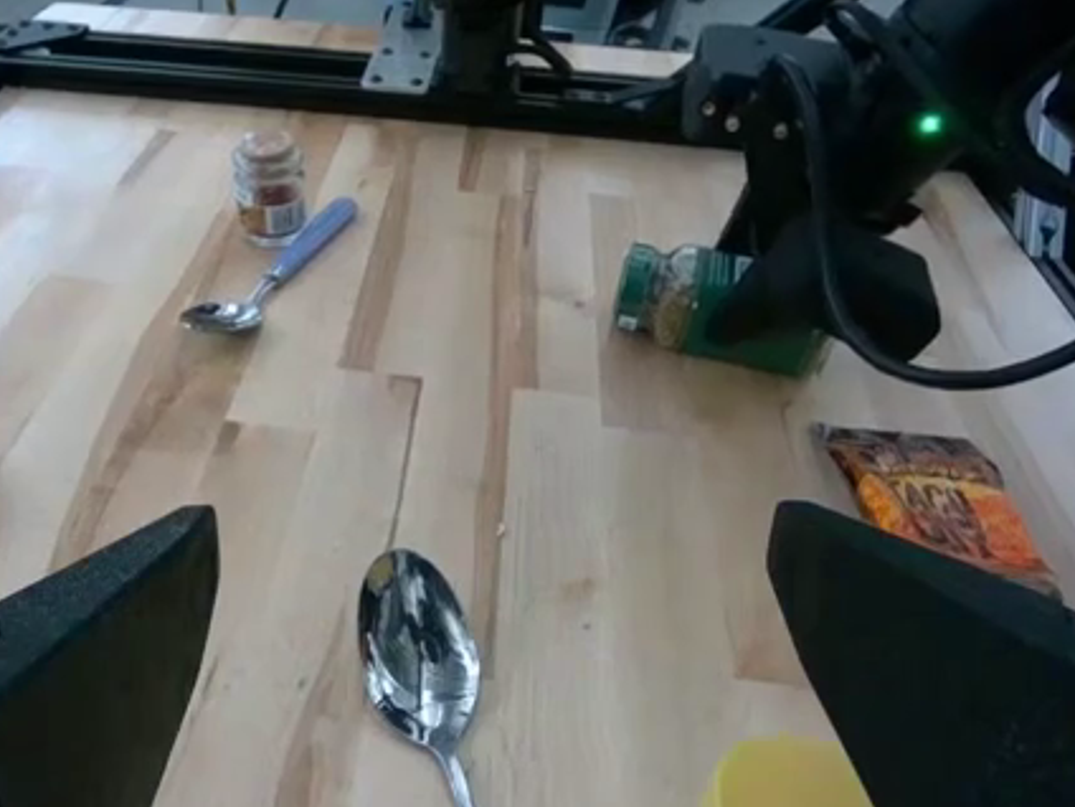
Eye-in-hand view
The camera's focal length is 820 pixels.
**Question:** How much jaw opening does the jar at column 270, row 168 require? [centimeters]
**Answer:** 3.9

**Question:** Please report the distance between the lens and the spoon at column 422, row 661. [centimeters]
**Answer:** 27.7

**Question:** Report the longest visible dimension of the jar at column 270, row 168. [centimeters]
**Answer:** 6.4

